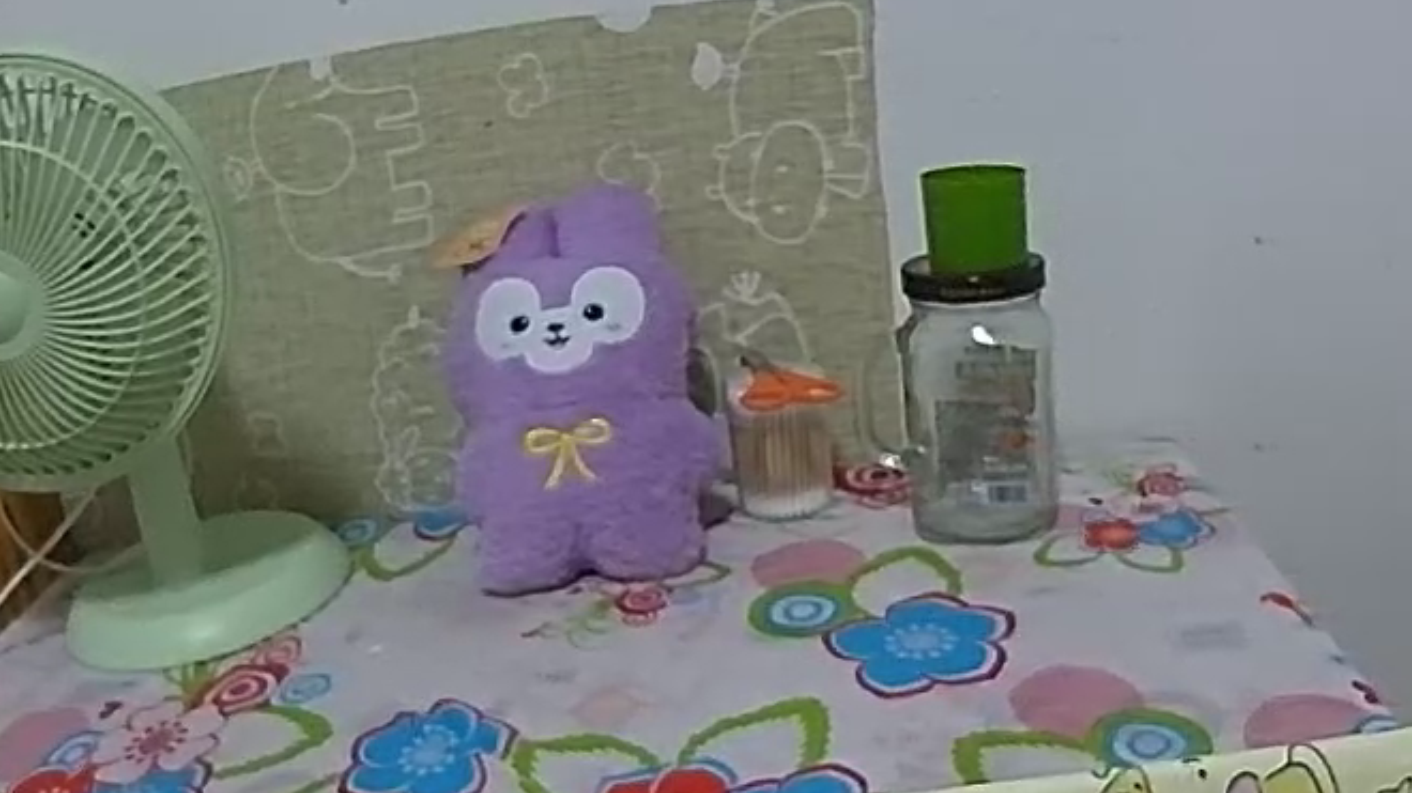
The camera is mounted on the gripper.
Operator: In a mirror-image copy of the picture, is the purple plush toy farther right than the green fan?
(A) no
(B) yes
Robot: A
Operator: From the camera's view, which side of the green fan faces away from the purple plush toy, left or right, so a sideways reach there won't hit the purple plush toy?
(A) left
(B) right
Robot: A
